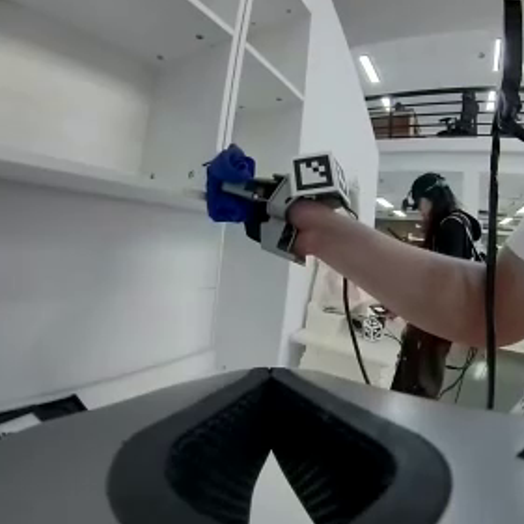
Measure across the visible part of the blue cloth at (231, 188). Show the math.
Physical size ≈ 12.5 cm
Opposite edges: (231, 144), (231, 222)
Apparent size = 222 - 144 = 78 px
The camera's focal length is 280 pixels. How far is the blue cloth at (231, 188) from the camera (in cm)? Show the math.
Depth = focal length · physical size / apparent size = 280 · 12.5 / 78 = 44.9 cm
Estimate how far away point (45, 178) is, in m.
0.343
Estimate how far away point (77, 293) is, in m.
0.490
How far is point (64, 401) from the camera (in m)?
0.431
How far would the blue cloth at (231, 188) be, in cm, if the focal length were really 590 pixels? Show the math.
Depth = focal length · physical size / apparent size = 590 · 12.5 / 78 = 94.6 cm
